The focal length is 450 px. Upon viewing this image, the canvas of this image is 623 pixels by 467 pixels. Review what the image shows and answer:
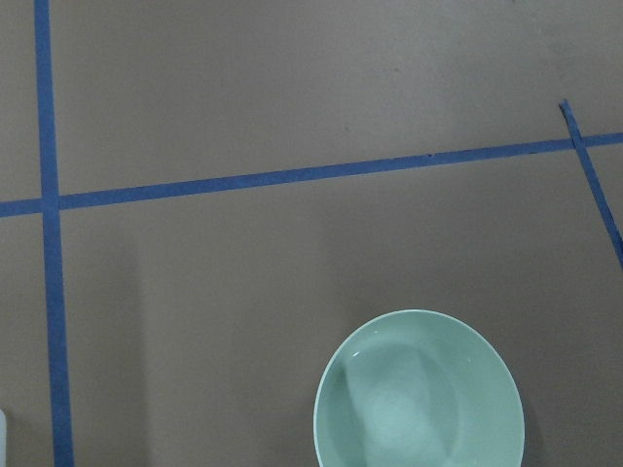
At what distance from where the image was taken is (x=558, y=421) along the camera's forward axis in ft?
0.989

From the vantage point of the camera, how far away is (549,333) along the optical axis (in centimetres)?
31.9

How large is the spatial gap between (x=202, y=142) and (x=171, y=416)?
0.585 ft

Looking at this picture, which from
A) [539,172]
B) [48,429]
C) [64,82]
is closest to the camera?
[48,429]

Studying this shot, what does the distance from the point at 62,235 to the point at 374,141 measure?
22.2 centimetres

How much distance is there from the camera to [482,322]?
313mm

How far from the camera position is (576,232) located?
1.140 ft

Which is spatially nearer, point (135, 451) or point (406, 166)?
point (135, 451)

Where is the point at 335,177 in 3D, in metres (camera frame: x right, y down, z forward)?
(0.017, -0.042, 0.326)

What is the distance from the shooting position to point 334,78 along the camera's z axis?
0.350 metres

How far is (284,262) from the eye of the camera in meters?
0.301

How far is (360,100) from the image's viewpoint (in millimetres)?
348

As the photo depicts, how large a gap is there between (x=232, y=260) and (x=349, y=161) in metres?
0.113

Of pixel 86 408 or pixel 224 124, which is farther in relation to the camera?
pixel 224 124

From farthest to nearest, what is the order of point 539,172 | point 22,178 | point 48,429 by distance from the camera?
point 539,172
point 22,178
point 48,429

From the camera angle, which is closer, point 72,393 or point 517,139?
point 72,393

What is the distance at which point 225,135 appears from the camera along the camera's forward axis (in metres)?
0.320

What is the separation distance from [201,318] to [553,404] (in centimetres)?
24.1

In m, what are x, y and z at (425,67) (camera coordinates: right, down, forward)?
(0.093, -0.137, 0.368)

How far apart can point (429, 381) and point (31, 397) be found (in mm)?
237

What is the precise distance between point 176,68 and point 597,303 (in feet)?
1.157

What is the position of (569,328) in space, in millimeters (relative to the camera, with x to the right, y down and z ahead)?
(184, 66, 323)

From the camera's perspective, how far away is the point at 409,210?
0.328 meters
